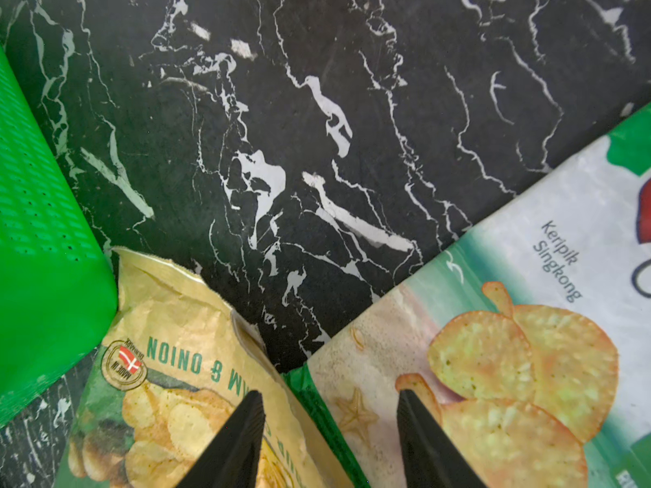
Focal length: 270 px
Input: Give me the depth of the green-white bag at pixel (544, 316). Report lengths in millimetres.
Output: 124 mm
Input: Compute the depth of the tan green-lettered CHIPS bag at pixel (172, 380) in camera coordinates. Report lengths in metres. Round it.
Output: 0.15 m
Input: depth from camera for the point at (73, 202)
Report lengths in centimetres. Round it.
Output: 19 cm
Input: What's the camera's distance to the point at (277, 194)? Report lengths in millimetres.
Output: 167 mm
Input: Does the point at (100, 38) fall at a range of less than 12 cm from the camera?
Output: no
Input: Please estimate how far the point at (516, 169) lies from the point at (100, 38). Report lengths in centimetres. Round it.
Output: 30 cm
